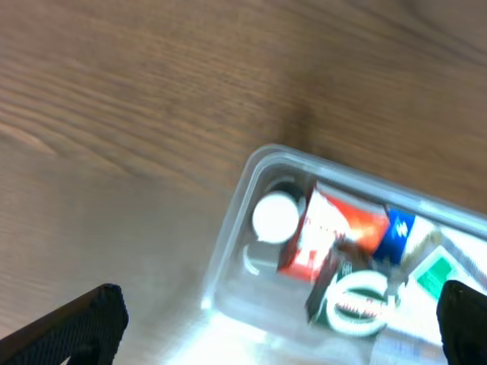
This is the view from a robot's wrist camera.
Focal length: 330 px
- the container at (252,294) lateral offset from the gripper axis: 2.1 centimetres left
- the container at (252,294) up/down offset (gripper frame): 17.1 centimetres down
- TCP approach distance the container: 17.4 centimetres
